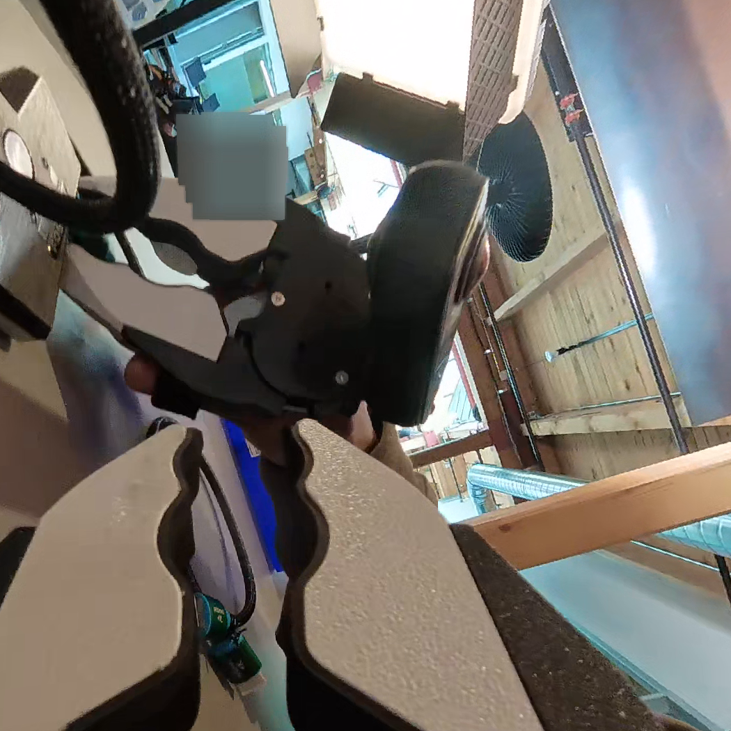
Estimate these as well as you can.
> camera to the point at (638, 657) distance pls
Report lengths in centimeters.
~341.7 cm
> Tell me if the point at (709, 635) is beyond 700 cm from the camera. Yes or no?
No
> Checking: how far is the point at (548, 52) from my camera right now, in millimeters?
~3833 mm
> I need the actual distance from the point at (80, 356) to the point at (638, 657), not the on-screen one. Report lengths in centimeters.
~399.7 cm
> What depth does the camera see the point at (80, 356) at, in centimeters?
~23.7 cm
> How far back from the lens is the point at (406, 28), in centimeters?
~71.4 cm
